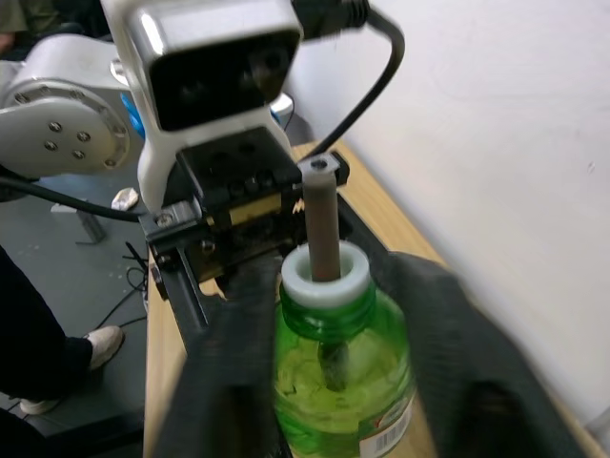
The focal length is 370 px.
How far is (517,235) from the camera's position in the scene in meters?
0.351

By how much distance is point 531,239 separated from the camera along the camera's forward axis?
33.6cm

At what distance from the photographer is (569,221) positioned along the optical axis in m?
0.293

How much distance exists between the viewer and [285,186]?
0.128 metres

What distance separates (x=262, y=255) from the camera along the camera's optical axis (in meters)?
0.147

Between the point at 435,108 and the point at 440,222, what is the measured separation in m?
0.143

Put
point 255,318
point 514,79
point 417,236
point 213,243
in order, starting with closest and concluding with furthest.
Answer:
point 255,318 < point 213,243 < point 514,79 < point 417,236

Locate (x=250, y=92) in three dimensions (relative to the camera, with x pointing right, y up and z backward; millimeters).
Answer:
(-17, 41, -109)

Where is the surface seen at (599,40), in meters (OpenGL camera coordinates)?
(0.188, 0.124, -0.235)

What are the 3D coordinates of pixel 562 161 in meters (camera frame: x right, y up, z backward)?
(0.198, 0.055, -0.283)

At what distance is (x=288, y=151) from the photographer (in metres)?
0.146

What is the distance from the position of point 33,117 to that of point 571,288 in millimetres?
393

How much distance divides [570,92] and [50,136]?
33.0 cm

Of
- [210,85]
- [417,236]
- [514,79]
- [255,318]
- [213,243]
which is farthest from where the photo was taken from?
[417,236]

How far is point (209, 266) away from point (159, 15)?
0.273 ft

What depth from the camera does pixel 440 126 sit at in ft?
1.345

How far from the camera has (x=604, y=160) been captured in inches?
9.95

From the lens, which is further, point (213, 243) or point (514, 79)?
point (514, 79)

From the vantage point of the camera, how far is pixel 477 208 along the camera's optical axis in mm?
394

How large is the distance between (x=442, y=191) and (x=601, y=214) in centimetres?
18.9

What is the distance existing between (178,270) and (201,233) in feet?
0.051

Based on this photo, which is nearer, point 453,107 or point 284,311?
point 284,311

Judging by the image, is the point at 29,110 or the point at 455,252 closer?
the point at 29,110
